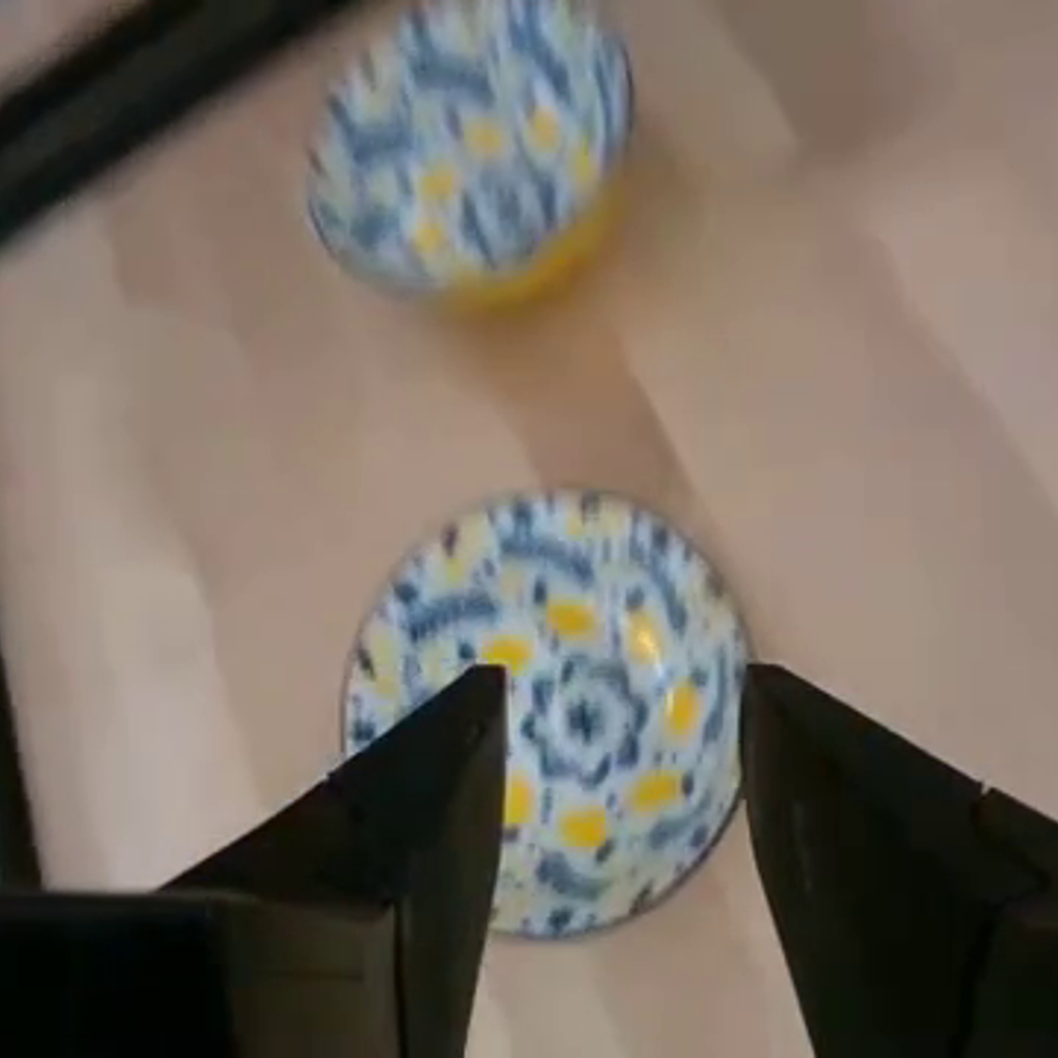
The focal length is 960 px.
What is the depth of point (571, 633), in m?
0.310
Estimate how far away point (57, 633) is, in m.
0.408
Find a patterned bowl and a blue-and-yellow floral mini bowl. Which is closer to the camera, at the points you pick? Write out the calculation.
Patterned bowl: at (556, 589), depth ≈ 30.4 cm
Blue-and-yellow floral mini bowl: at (480, 113), depth ≈ 37.0 cm
Compare the depths: 30.4 < 37.0
Closer: patterned bowl
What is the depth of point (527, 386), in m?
0.360
